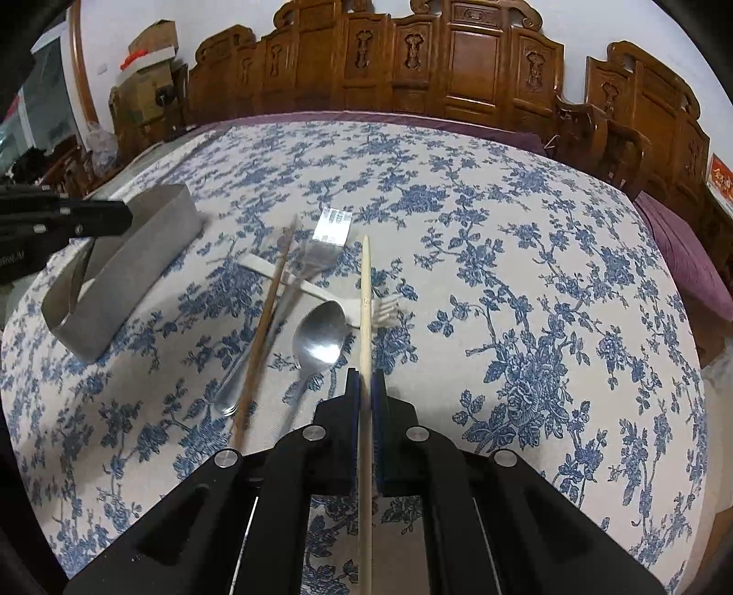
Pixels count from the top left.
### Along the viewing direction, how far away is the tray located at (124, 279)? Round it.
18 centimetres

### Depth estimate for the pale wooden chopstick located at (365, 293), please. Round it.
16 centimetres

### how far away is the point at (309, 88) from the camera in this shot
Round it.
100 centimetres

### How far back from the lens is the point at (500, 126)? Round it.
81 centimetres

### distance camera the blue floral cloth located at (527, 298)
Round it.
19 centimetres

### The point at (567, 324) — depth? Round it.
17 centimetres

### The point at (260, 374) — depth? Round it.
16 centimetres

